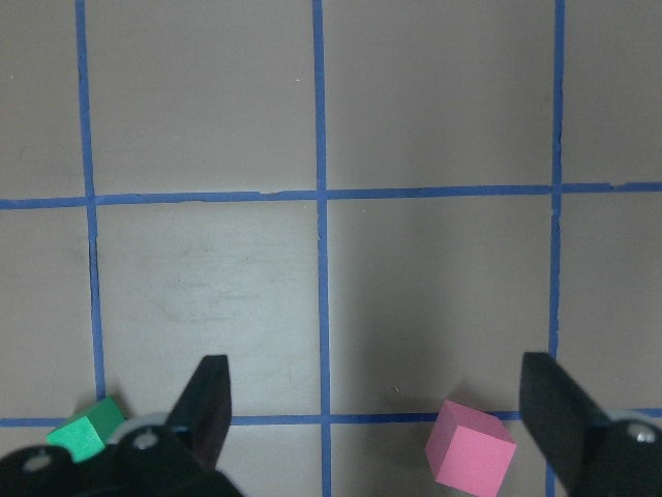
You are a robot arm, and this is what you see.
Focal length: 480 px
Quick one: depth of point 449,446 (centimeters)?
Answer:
The depth is 45.1 centimeters.
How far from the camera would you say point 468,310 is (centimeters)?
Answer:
50.2 centimeters from the camera.
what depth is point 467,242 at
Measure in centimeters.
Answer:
I'd estimate 49.6 centimeters.
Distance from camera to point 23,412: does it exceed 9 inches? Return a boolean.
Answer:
true
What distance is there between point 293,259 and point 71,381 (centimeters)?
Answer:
Around 27.1 centimeters, point to point.
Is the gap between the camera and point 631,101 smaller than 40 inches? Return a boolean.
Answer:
true
